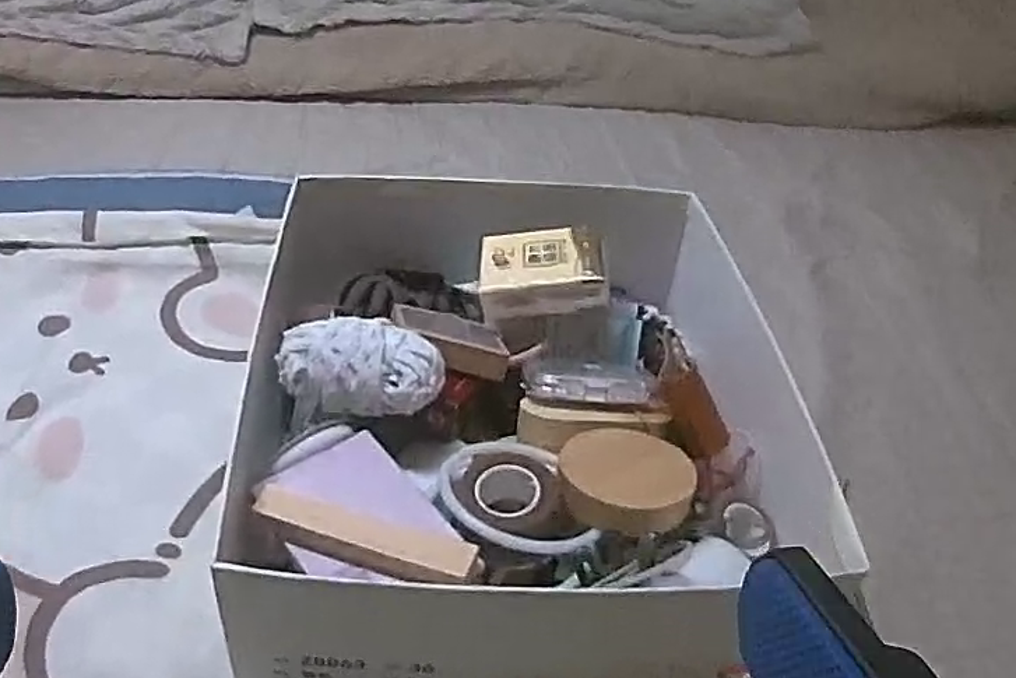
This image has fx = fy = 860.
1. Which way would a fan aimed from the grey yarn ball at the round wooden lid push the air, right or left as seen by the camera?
Right
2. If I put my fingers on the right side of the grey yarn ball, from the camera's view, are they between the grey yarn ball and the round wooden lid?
Yes
